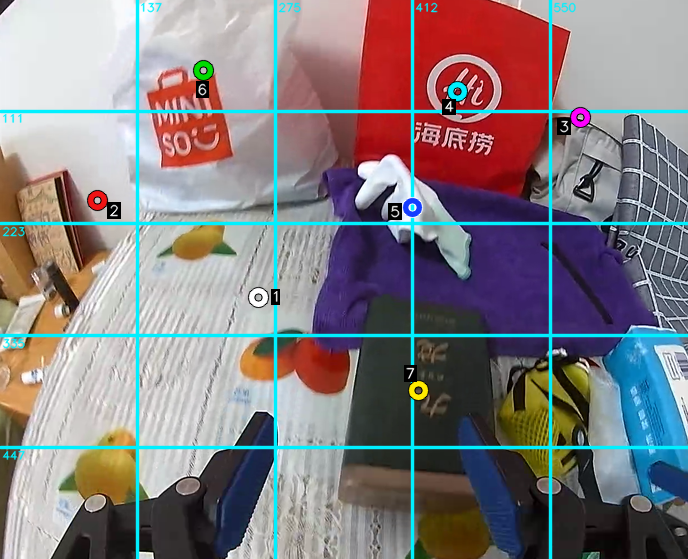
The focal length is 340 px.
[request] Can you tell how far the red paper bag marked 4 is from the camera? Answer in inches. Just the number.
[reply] 12.8
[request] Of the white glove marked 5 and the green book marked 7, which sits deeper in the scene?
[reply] white glove
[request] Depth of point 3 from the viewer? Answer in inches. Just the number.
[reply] 13.2
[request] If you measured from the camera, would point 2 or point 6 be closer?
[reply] point 6
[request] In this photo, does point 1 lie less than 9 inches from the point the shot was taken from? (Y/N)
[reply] N
